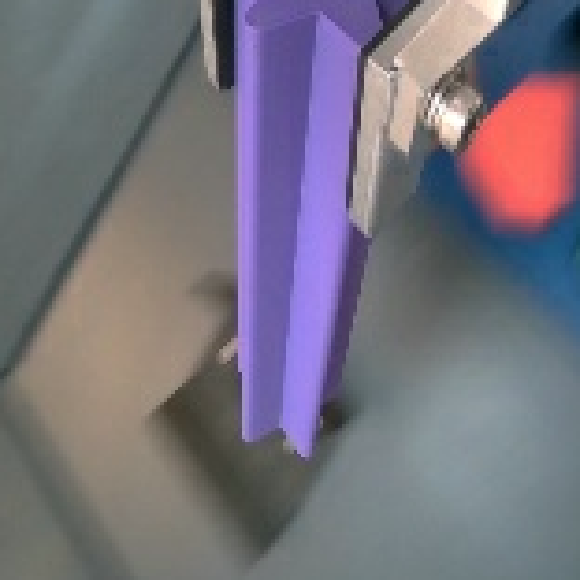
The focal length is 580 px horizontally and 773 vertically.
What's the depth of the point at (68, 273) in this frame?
Close to 54.8 cm.

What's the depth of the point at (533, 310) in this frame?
Close to 40.4 cm.

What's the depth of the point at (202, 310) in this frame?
Close to 49.5 cm.

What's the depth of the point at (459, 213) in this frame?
Close to 37.5 cm.

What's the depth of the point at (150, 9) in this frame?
Close to 48.7 cm.

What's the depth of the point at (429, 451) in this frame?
Close to 42.6 cm.

